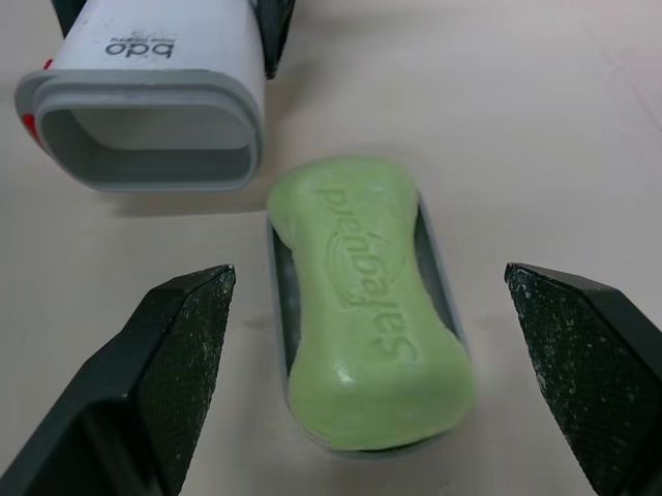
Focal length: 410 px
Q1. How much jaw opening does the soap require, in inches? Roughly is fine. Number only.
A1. 2

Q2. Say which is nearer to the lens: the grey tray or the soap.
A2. soap

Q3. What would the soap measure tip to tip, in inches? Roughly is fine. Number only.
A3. 3

